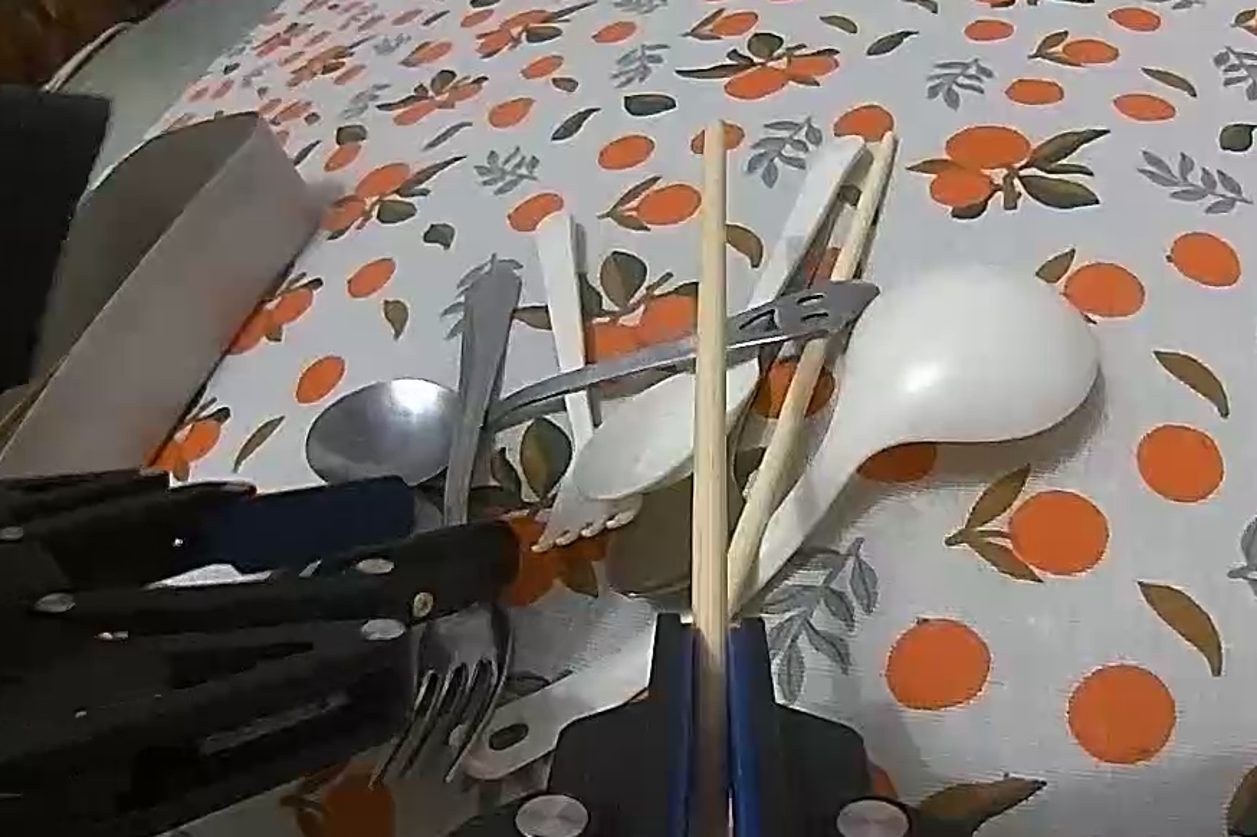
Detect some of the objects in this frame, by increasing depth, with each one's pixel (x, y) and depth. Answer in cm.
- large white spoon: [962, 353]; 17.6 cm
- large white spoon: [645, 443]; 20.4 cm
- white plastic fork: [571, 515]; 21.3 cm

